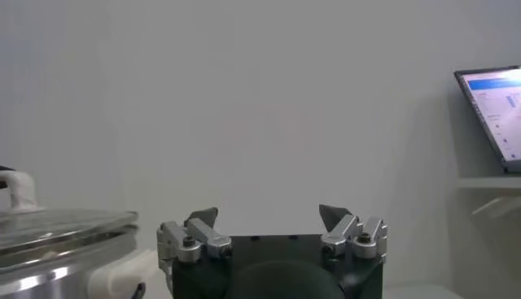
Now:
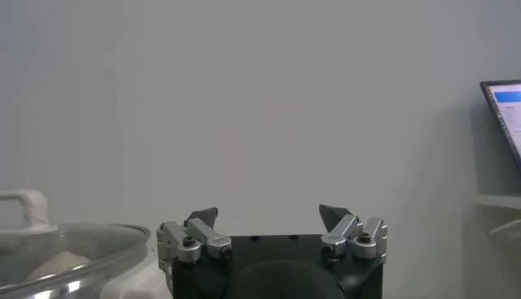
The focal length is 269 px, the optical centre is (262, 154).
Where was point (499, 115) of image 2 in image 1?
[473, 102]
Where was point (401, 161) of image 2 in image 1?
[385, 150]
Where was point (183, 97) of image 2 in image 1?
[167, 96]
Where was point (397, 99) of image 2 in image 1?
[377, 90]
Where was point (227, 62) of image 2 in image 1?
[210, 60]
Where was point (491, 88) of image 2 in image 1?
[464, 77]
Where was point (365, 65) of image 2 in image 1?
[344, 59]
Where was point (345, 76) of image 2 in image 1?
[326, 70]
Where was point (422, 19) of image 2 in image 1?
[395, 13]
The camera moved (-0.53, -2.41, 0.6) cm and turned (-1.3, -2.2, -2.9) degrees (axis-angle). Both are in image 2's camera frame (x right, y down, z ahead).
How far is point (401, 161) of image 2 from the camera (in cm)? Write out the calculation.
Same point in image 1: (385, 150)
Lens distortion: small
Corrected for the turn = (385, 150) rotated by (1.3, 2.2, 2.9) degrees = (398, 150)
Disparity in y = 150 - 161 = -11 px
Pixels from centre = 150 - 154 = -4 px
Depth = (focal length * move down - pixels from centre * move ahead) / disparity = (269 * (-2.41) - (-4) * 0.6) / (-11) = (-648.29 - (-2.4)) / (-11) = -645.89 / (-11) = 58.7 cm
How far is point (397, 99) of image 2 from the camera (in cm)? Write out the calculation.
Same point in image 1: (377, 90)
Lens distortion: small
Corrected for the turn = (377, 90) rotated by (1.3, 2.2, 2.9) degrees = (393, 89)
Disparity in y = 89 - 99 = -10 px
Pixels from centre = 89 - 154 = -65 px
Depth = (focal length * move down - pixels from centre * move ahead) / disparity = (269 * (-2.41) - (-65) * 0.6) / (-10) = (-648.29 - (-39)) / (-10) = -609.29 / (-10) = 60.9 cm
